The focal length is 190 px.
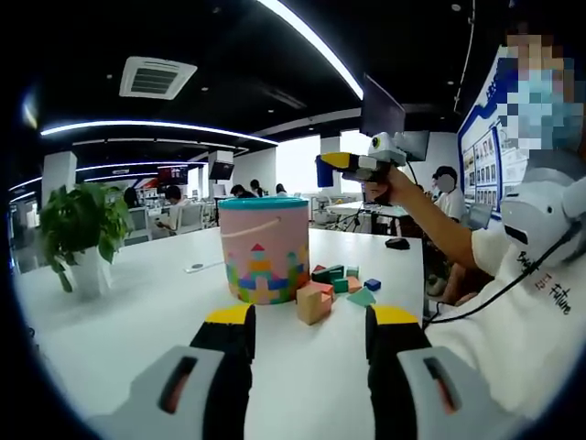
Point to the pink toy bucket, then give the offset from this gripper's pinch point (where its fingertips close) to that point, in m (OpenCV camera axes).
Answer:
[264,249], offset (-0.073, -0.002, 0.213)

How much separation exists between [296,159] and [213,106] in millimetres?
2929

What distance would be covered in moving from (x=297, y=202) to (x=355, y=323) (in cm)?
24.1

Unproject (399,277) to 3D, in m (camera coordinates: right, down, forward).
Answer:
(0.245, 0.143, 0.448)

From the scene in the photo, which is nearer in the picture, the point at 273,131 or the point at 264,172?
the point at 273,131

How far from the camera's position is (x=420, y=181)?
3.835 m

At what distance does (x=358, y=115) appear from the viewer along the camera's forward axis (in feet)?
12.448

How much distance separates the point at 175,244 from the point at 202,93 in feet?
10.528

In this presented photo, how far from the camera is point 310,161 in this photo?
17.332 feet

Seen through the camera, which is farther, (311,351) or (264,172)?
(264,172)

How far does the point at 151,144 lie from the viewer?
4.005 m

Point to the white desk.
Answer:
[137, 312]

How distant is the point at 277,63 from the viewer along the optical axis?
207.7 cm

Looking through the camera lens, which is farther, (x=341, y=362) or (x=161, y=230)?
(x=161, y=230)

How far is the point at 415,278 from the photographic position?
428mm

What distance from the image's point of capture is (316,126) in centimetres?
483.9

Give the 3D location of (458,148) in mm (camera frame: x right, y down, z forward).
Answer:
(3544, -1737, 3179)

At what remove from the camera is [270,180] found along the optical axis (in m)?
5.923

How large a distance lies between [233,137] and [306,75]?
11.774 ft
